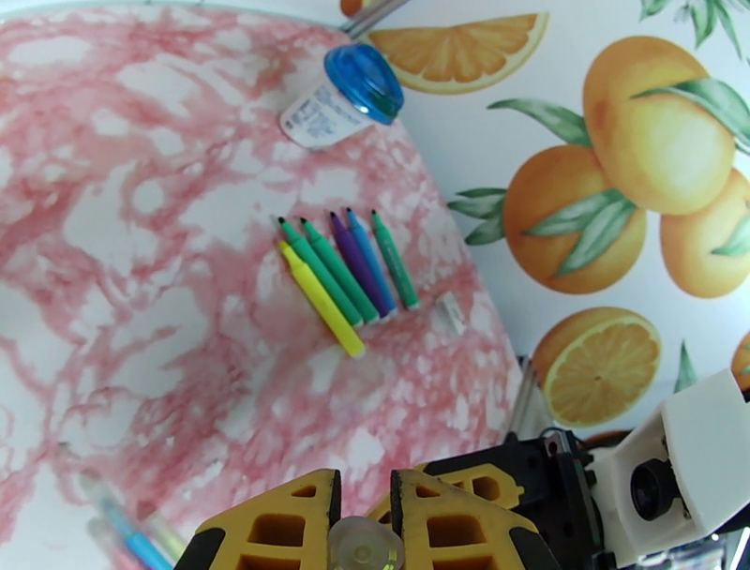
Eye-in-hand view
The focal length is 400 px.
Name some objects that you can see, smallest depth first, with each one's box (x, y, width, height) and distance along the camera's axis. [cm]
- blue marker: [80, 472, 93, 98], 15.8 cm
- white cup with blue lid: [279, 44, 125, 104], 32.5 cm
- yellow marker: [279, 241, 87, 116], 33.5 cm
- green marker: [278, 218, 85, 109], 34.1 cm
- green marker: [302, 218, 78, 105], 36.6 cm
- purple marker: [330, 212, 59, 106], 39.5 cm
- blue marker: [346, 208, 52, 106], 41.2 cm
- green marker: [372, 210, 47, 99], 45.2 cm
- white eraser: [437, 292, 30, 44], 50.8 cm

